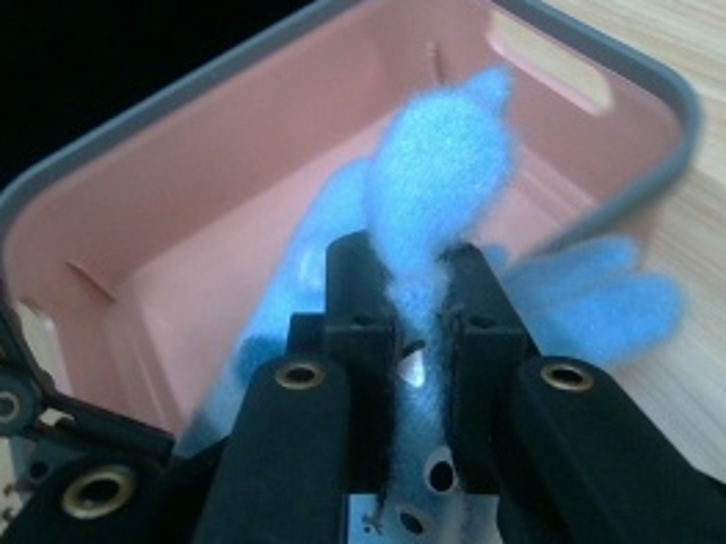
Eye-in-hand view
Assess if the spot at pixel 672,225 is at a larger distance from the camera than the spot at pixel 271,219.
no
Compared with the spot at pixel 495,462, is the spot at pixel 340,117 farther from the camera?
yes
What's the z-distance of the spot at pixel 117,189 from the camera (centimetres)? A rough figure will do.
Maybe 31 cm.
Estimate the distance between the camera and the spot at pixel 15,40. Report lengths in centimetres. A rough figure will do.
Close to 46 cm.
Is the spot at pixel 672,156 in excess of 10 cm from the lens?
yes
Can you estimate how far the spot at pixel 15,40 is from the spot at pixel 340,117 (centimetres)? A rough figure will do.
My estimate is 30 cm.
